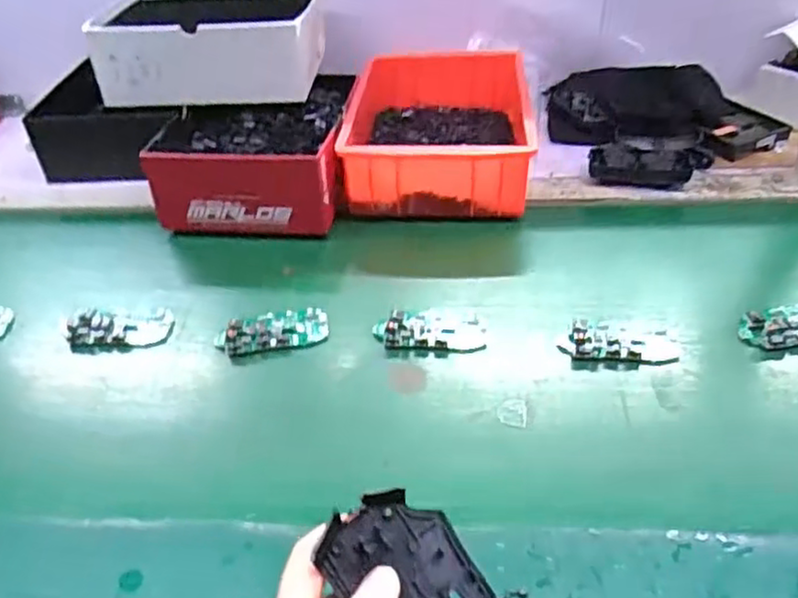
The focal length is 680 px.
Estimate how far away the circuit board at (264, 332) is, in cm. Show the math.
Edge pixels: (214, 340), (329, 325)
Actual size ≈ 10.4 cm
Size in pixels = √((329 - 214)² + (340 - 325)²) = 116 px
Depth = focal length × actual size / size in pixels = 680 × 10.4 / 116 = 61.0 cm
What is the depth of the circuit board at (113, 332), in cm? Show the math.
Edge pixels: (65, 329), (173, 329)
Actual size ≈ 9.9 cm
Size in pixels = 173 - 65 = 108 px
Depth = focal length × actual size / size in pixels = 680 × 9.9 / 108 = 62.3 cm
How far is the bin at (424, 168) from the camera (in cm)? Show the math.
Edge pixels: (336, 139), (538, 139)
Actual size ≈ 24.0 cm
Size in pixels = 538 - 336 = 202 px
Depth = focal length × actual size / size in pixels = 680 × 24.0 / 202 = 80.8 cm
